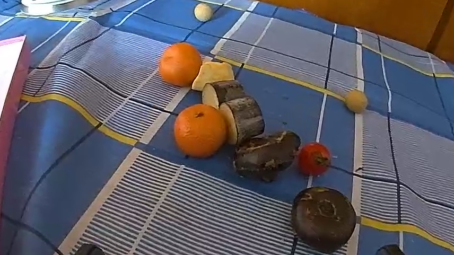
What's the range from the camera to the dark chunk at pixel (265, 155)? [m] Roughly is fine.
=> Around 0.22 meters
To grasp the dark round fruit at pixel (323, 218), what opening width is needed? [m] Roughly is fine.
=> Around 0.04 meters
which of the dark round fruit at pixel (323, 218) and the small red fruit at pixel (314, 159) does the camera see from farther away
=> The small red fruit
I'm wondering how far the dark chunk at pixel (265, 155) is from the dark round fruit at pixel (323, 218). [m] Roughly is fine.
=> Around 0.06 meters
